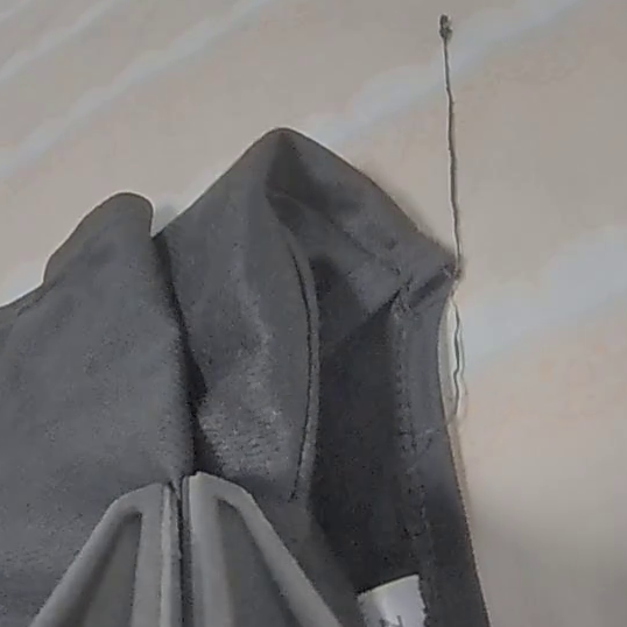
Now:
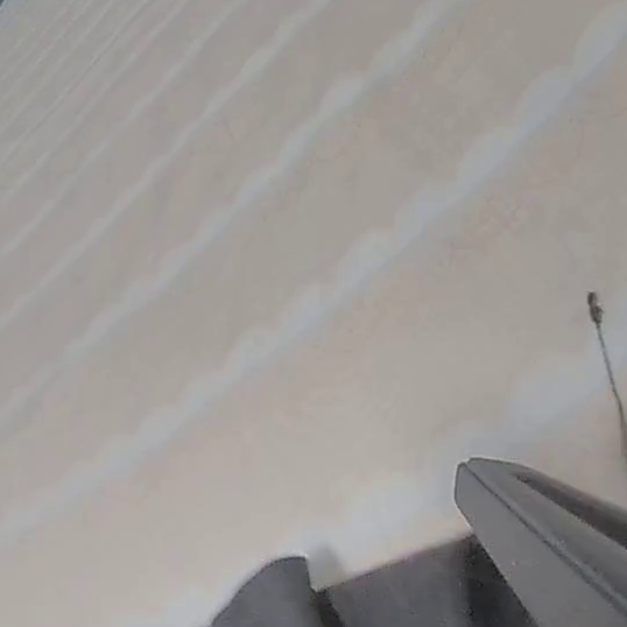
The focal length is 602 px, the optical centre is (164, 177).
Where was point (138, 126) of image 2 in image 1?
out of view
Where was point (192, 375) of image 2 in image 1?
[83, 94]
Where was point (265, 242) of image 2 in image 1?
out of view
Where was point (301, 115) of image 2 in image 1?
out of view
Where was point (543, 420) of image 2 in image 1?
[381, 110]
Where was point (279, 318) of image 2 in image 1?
[171, 44]
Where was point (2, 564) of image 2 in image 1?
out of view
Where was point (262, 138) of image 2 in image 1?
out of view
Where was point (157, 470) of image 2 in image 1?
[31, 171]
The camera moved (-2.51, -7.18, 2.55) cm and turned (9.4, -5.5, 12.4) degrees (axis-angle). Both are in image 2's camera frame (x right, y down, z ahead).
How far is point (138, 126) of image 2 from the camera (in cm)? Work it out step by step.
Same point in image 1: out of view, so can't triangulate
Depth: about 41.5 cm
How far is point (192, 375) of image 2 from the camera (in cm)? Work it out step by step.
Same point in image 1: (83, 94)
Lens distortion: small
Corrected for the turn = (83, 94) rotated by (-9.4, 5.5, -12.4) degrees = (136, 206)
Parallax in y = 206 - 375 = -169 px
Pixels from centre = 206 - 177 = 29 px
Depth = (focal length * move down - pixels from centre * move ahead) / parallax = (602 * (-7.18) - 29 * 2.55) / (-169) = (-4322.36 - 73.95) / (-169) = -4396.31 / (-169) = 26.0 cm
